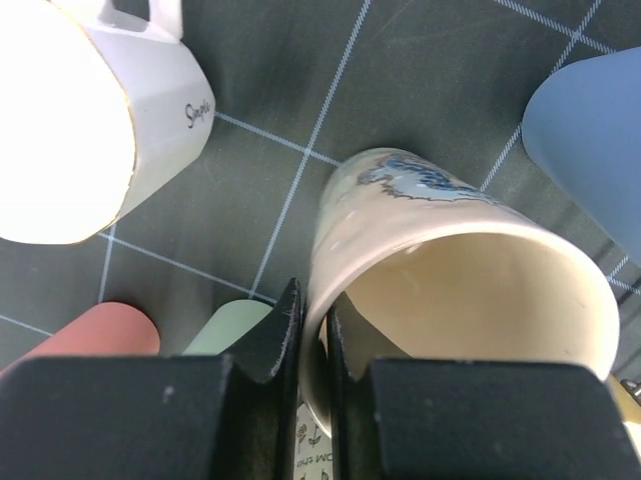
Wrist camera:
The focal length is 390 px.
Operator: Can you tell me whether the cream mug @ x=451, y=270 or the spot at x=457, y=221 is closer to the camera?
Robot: the spot at x=457, y=221
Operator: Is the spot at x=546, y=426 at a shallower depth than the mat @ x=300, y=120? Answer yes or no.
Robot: yes
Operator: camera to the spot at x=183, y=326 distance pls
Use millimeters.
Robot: approx. 295 mm
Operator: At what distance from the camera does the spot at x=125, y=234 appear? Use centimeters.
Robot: approx. 27 cm
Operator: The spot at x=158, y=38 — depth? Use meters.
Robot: approx. 0.16 m
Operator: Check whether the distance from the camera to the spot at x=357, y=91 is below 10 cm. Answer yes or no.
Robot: no
